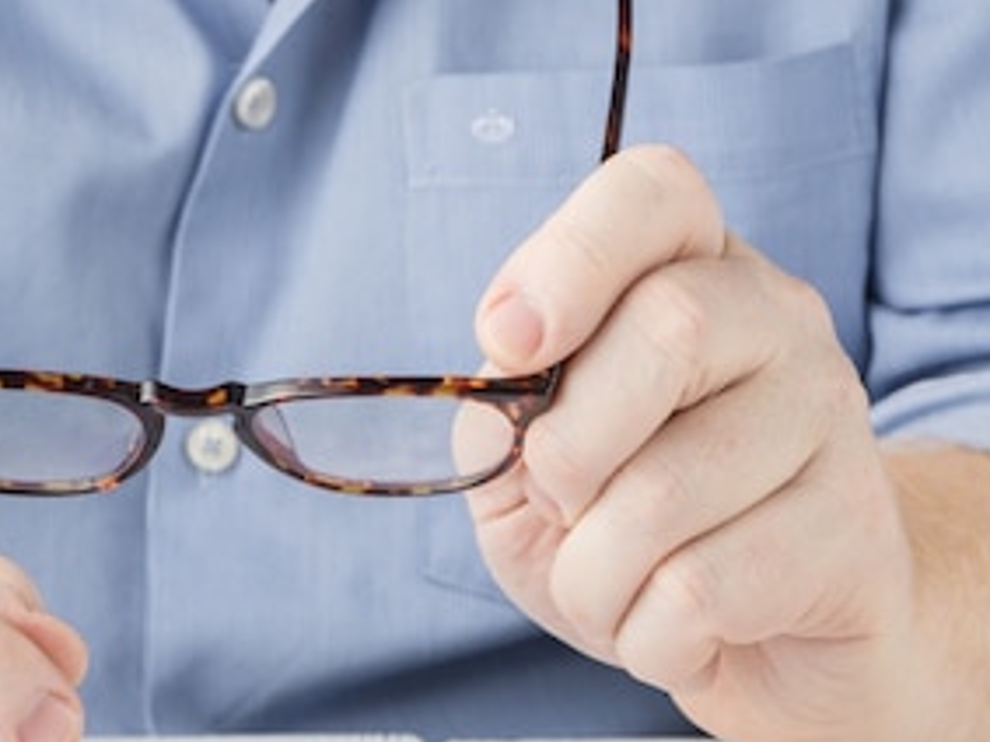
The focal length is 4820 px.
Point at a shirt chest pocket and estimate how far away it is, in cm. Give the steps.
Position in the image: (550, 145)
Endpoints: (411, 236), (872, 131)
Apparent size = √((872 − 411)² + (236 − 131)²) = 473 px
True size ≈ 11.6 cm
Depth = focal length × true size / apparent size = 4820 × 11.6 / 473 = 118.2 cm
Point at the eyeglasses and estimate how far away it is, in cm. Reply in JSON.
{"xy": [134, 411], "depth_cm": 91.8}
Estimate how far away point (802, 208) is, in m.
1.183
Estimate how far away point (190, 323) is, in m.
1.172
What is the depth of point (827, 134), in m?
1.182
